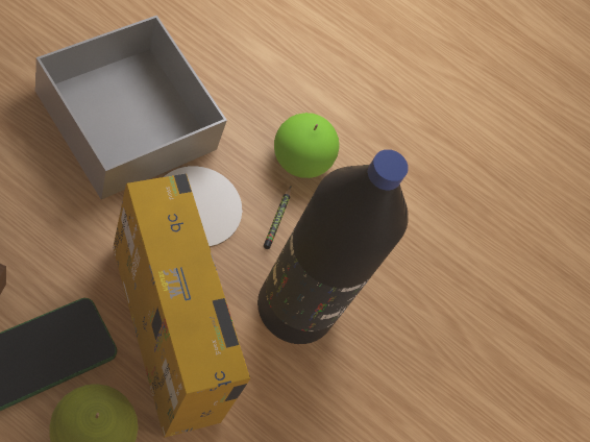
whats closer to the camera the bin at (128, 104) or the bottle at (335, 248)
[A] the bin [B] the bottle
B
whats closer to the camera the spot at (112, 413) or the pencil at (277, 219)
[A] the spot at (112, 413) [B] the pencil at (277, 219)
A
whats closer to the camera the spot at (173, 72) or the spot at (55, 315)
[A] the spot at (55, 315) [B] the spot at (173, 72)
A
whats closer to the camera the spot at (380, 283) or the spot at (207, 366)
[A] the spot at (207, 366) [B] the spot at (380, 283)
A
